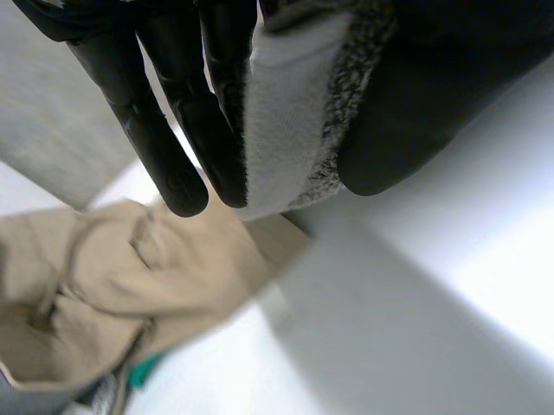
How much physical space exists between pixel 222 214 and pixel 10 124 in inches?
20.57

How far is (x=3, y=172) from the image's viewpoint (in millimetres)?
586

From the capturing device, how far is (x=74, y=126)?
2.060 feet

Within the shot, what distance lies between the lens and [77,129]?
63.2 cm

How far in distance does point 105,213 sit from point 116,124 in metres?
0.296

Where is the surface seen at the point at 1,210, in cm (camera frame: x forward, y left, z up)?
(52.2, 42.9, 0.0)

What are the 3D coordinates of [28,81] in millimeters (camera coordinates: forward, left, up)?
(571, 424, 219)

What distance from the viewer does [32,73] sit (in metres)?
0.569

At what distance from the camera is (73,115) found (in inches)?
24.33

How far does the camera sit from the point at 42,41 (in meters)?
0.554

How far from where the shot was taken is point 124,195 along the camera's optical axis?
654 mm

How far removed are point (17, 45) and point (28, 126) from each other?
132mm

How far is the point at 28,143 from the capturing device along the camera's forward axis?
0.612m

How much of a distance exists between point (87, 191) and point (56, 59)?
0.815ft

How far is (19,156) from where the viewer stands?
61.6 cm

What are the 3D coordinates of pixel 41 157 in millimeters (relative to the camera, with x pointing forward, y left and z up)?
(630, 441, 99)

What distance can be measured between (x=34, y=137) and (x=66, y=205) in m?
0.137
